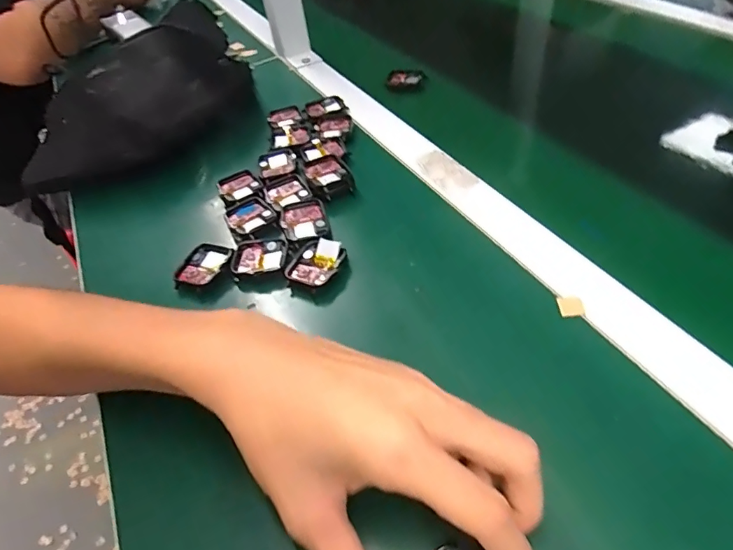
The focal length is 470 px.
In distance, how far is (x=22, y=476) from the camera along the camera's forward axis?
106.7cm

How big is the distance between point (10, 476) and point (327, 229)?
1.142 metres

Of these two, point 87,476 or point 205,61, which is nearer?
point 205,61

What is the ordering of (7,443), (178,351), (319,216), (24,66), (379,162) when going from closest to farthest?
(178,351) < (319,216) < (379,162) < (24,66) < (7,443)

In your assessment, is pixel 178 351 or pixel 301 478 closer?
pixel 301 478

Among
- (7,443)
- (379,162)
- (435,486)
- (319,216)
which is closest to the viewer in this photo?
(435,486)

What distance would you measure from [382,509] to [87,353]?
17.5 centimetres

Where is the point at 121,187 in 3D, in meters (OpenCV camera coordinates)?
(-0.250, -0.090, 0.480)

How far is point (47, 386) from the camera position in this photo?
29.5 cm

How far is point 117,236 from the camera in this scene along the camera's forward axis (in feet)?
1.552

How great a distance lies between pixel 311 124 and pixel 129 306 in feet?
0.951

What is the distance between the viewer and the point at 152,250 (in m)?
0.475

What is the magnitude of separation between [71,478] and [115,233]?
86.3 centimetres

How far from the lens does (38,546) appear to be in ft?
3.140

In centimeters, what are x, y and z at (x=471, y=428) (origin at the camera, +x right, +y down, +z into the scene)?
(4.5, 6.5, 20.1)

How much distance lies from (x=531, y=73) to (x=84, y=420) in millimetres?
1279

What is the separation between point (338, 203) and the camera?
0.415 meters

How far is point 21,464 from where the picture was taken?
1088 millimetres

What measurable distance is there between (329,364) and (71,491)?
1114mm

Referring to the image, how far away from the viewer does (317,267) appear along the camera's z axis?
356 mm

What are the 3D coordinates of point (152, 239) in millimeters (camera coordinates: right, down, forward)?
(-218, -36, 479)

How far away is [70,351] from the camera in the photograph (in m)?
0.259

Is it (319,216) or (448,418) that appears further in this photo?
(319,216)
